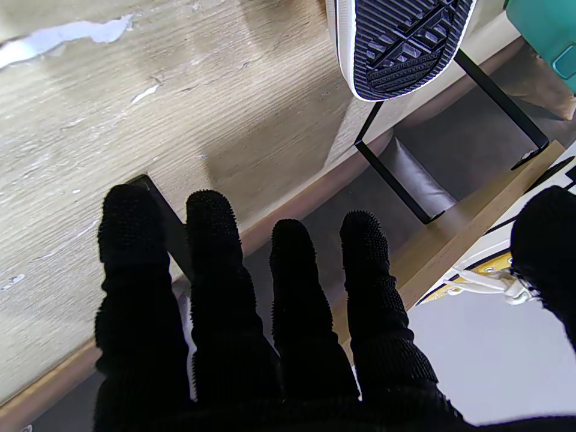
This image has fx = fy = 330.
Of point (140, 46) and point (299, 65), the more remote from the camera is point (299, 65).
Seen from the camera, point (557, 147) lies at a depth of 0.267 m.
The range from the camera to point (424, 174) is 0.522 m.
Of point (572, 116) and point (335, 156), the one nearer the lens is point (335, 156).
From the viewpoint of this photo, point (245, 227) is 0.445 m away.
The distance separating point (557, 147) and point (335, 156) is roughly 0.247 m.
